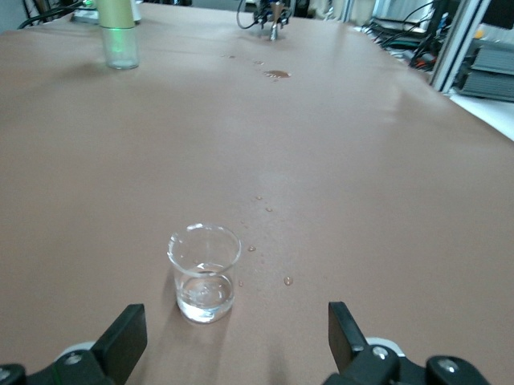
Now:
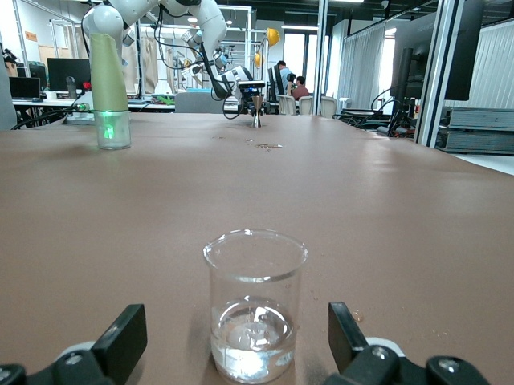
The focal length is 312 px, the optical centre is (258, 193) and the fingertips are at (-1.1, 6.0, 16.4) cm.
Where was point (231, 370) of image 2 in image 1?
[188, 315]
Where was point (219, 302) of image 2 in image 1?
[180, 277]
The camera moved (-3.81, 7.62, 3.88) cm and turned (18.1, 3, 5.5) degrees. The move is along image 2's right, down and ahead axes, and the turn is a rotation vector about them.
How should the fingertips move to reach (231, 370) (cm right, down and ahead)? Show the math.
Match in image 1: (188, 315)
Lens distortion: small
Without the rotation = (188, 315) rotated by (-18.1, -3, -5.5) degrees = (174, 462)
Disparity in y = 462 - 370 = 92 px
Pixels from centre = 462 - 193 = 269 px
Depth = (focal length * move down - pixels from centre * move ahead) / disparity = (312 * 7.62 - 269 * 3.88) / 92 = (2377.44 - 1043.72) / 92 = 1333.72 / 92 = 14.5 cm
Right of the camera = (x - centre x) * depth / focal length = (231 - 258) * 14.5 / 312 = -1.3 cm
Down from the camera = (y - centre y) * depth / focal length = (370 - 193) * 14.5 / 312 = 8.2 cm
Offset = (right, down, depth) - fingertips = (-1.3, 8.2, 14.5) - (-1.1, 6.0, 16.4) = (-0.2, 2.2, -1.9) cm
Would closing now pinch that exact spot? no
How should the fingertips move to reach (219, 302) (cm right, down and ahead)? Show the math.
Match in image 1: (180, 277)
Lens distortion: small
Without the rotation = (180, 277) rotated by (-18.1, -3, -5.5) degrees = (164, 409)
Disparity in y = 409 - 302 = 107 px
Pixels from centre = 409 - 193 = 216 px
Depth = (focal length * move down - pixels from centre * move ahead) / disparity = (312 * 7.62 - 216 * 3.88) / 107 = (2377.44 - 838.08) / 107 = 1539.36 / 107 = 14.4 cm
Right of the camera = (x - centre x) * depth / focal length = (219 - 258) * 14.4 / 312 = -1.8 cm
Down from the camera = (y - centre y) * depth / focal length = (302 - 193) * 14.4 / 312 = 5.0 cm
Offset = (right, down, depth) - fingertips = (-1.8, 5.0, 14.4) - (-1.1, 6.0, 16.4) = (-0.7, -1.0, -2.0) cm
Would closing now pinch that exact spot? maybe
